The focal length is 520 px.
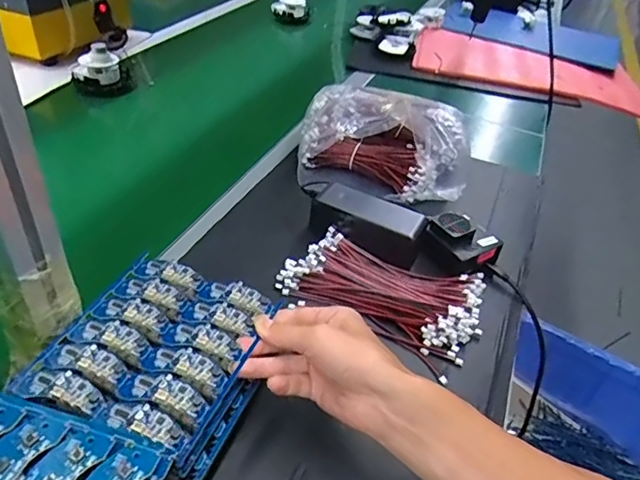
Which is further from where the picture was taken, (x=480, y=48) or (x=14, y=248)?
(x=480, y=48)

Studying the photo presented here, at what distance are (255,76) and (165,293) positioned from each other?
3.736 ft

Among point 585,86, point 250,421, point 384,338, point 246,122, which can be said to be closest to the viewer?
point 250,421

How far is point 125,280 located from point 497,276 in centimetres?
40.5

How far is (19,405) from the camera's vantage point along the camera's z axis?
28.5 centimetres

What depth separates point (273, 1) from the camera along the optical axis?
51.16 inches

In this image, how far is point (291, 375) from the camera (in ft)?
1.318

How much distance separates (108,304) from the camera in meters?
0.427

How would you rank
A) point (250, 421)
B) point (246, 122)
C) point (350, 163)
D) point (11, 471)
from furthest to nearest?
point (246, 122) > point (350, 163) > point (250, 421) > point (11, 471)

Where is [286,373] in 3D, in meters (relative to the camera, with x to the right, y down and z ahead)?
(-0.026, 0.105, 0.406)

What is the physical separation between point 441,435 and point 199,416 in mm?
166

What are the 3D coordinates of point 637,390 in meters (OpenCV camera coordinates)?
(0.680, 0.323, 1.111)

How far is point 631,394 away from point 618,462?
207mm

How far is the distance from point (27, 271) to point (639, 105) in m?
1.228

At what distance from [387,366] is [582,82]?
1003mm

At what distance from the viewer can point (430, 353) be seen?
50.6 centimetres

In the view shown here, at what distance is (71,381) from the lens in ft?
1.203

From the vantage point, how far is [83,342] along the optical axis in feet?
1.298

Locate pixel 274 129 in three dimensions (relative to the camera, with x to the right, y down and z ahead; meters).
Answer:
(-0.133, -0.324, 1.517)

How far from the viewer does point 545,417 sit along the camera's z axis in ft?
4.151

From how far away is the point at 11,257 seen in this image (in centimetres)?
33.8

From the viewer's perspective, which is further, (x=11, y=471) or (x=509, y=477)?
(x=509, y=477)

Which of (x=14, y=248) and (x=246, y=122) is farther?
(x=246, y=122)
